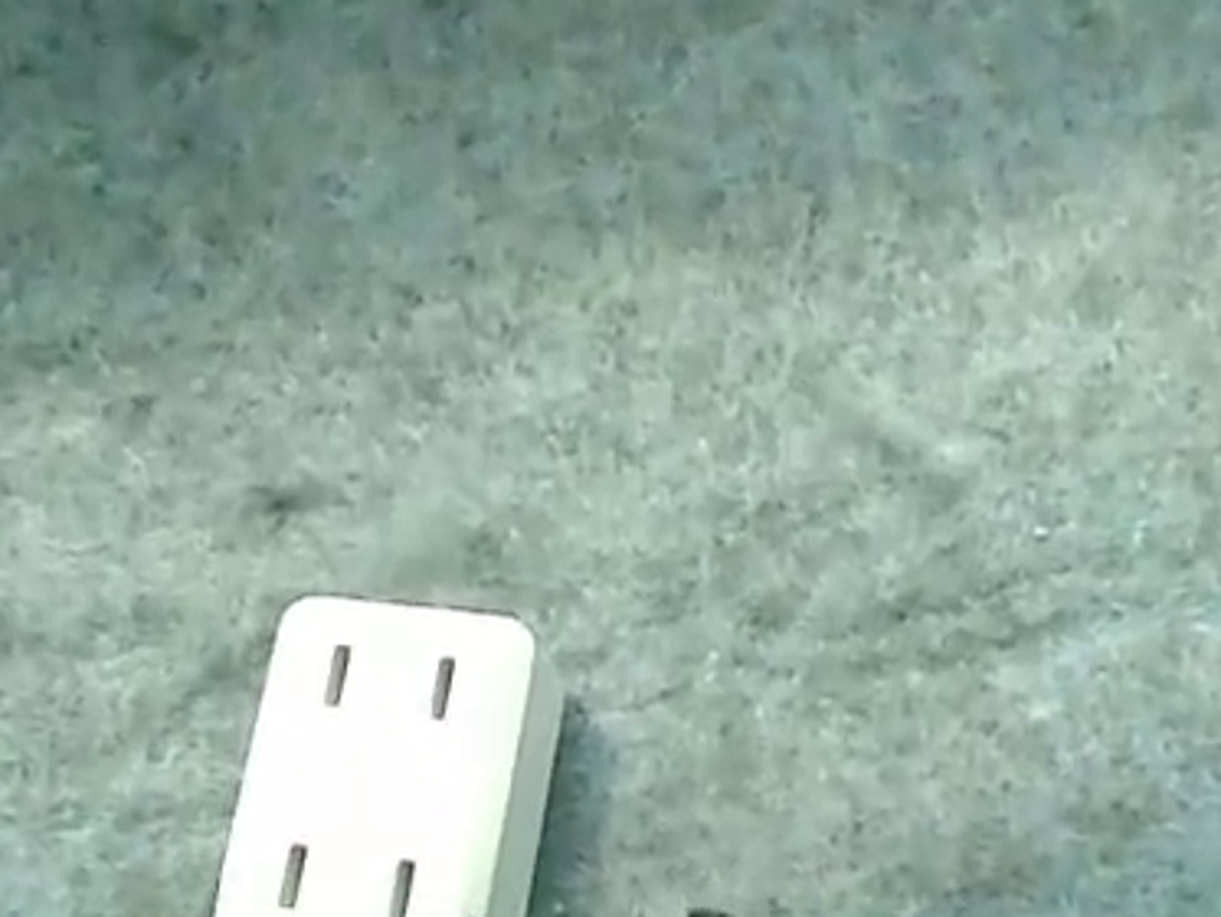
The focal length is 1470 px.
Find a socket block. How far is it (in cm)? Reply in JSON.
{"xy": [371, 820], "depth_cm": 15.4}
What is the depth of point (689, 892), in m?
0.17
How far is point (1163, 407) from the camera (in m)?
0.18
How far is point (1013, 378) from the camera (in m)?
0.18
